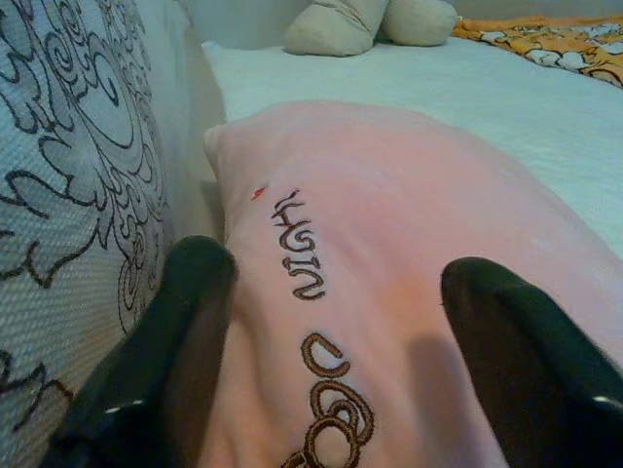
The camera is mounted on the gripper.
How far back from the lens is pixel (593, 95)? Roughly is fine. I'd estimate 0.81 m.
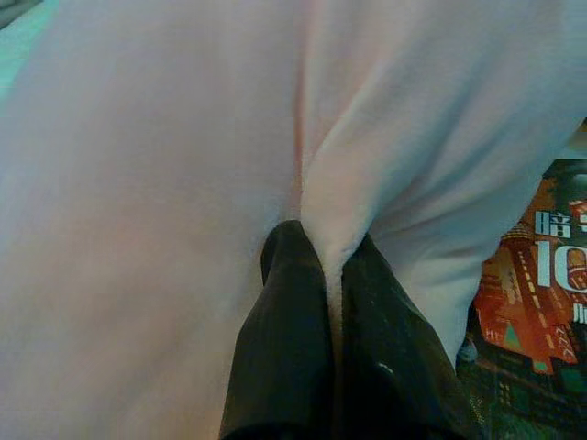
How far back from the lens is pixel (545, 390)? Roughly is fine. I'd estimate 0.14 m.
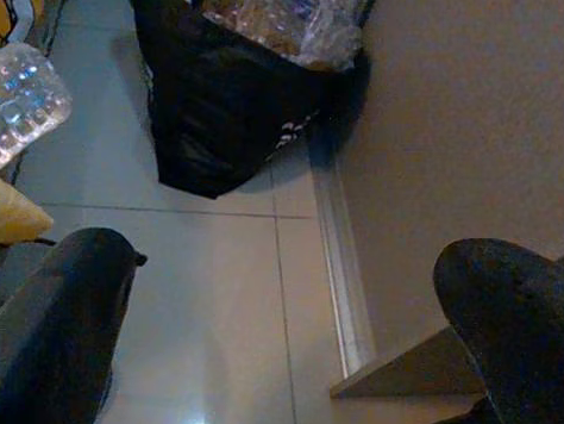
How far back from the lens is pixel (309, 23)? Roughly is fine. I'd estimate 0.84 m.
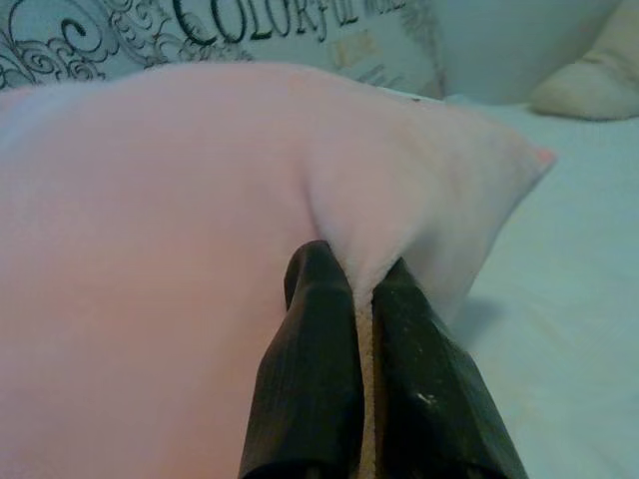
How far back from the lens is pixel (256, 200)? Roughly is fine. I'd estimate 0.12 m.
